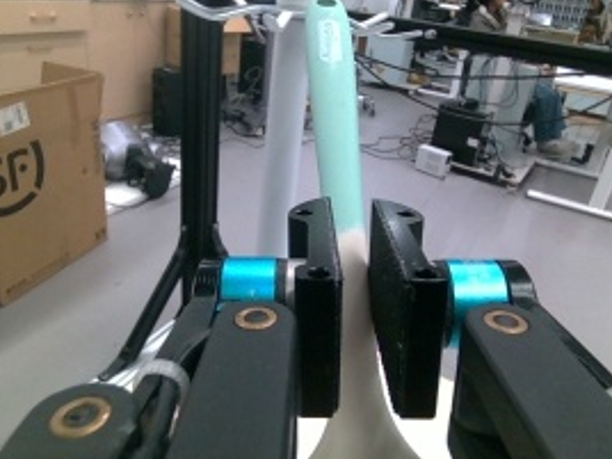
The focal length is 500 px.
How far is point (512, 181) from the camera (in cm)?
312.4
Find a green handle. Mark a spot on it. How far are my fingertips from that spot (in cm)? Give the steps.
Where the fingertips would meet: at (346, 252), depth ~ 11.4 cm
Green handle: at (336, 117), depth ~ 12.8 cm
Forward = object depth - fingertip depth = 12.8 - 11.4 = 1.4 cm
Right of the fingertips ~ -0.1 cm
Down from the fingertips ~ -3.4 cm
Distance = sqrt(forward**2 + right**2 + down**2) = sqrt(1.4**2 + (-0.1)**2 + (-3.4)**2) = 3.7 cm
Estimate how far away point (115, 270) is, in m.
1.839
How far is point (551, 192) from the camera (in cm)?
309.8
